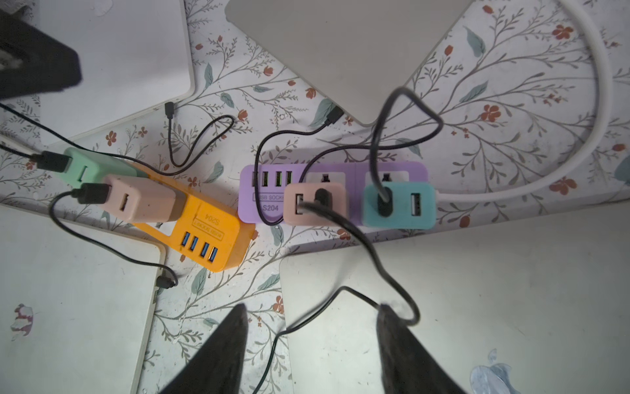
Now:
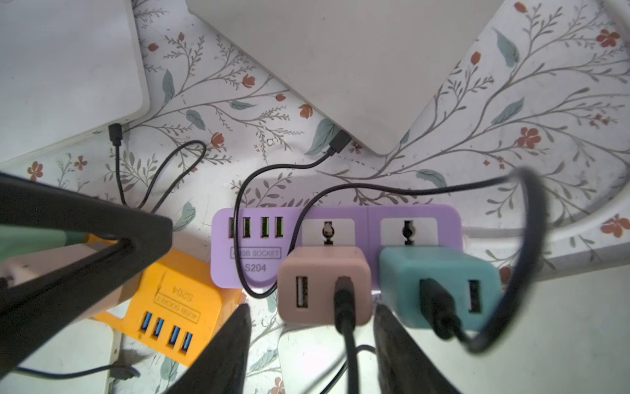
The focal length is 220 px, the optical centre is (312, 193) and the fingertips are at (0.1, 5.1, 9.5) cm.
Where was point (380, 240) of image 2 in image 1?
[363, 187]
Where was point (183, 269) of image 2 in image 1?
[213, 203]
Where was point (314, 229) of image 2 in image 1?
[314, 180]
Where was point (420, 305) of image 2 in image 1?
[378, 209]
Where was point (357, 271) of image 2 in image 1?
[336, 189]
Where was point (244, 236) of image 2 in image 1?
[263, 185]
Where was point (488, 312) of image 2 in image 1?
[425, 216]
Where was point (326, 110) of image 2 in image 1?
[325, 91]
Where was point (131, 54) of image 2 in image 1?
[183, 51]
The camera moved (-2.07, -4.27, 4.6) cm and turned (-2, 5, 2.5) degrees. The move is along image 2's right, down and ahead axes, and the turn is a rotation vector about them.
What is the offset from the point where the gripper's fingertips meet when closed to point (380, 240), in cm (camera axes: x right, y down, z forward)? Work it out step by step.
In image 1: (363, 187)
Lens distortion: small
With the camera's turn undone = (363, 187) rotated by (2, -5, -2.5) degrees = (343, 178)
Disparity in y = 178 - 240 = -62 px
Pixels from centre = 178 - 193 = -15 px
Depth = (focal length · move down - pixels from centre · move ahead) / disparity = (220 · (-4.27) - (-15) · 4.6) / (-62) = (-939.4 - (-69)) / (-62) = -870.4 / (-62) = 14.0 cm
Right of the camera ≈ 4.3 cm
Down from the camera ≈ 2.8 cm
From the fingertips = (right, down, depth) - fingertips = (4.3, 2.8, 14.0) - (0.1, 5.1, 9.5) = (4.2, -2.3, 4.5) cm
Between the fingers? no
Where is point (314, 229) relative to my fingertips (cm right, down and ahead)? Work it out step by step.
In image 1: (314, 180)
Lens distortion: small
With the camera's turn undone = (314, 180) rotated by (2, -5, -2.5) degrees = (294, 173)
Disparity in y = 173 - 229 = -56 px
Pixels from centre = 173 - 193 = -20 px
Depth = (focal length · move down - pixels from centre · move ahead) / disparity = (220 · (-4.27) - (-20) · 4.6) / (-56) = (-939.4 - (-92)) / (-56) = -847.4 / (-56) = 15.1 cm
Right of the camera = (x - centre x) · depth / focal length = (314 - 312) · 15.1 / 220 = 0.1 cm
Down from the camera = (y - centre y) · depth / focal length = (229 - 193) · 15.1 / 220 = 2.5 cm
From the fingertips = (right, down, depth) - fingertips = (0.1, 2.5, 15.1) - (0.1, 5.1, 9.5) = (0.0, -2.6, 5.6) cm
Between the fingers? no
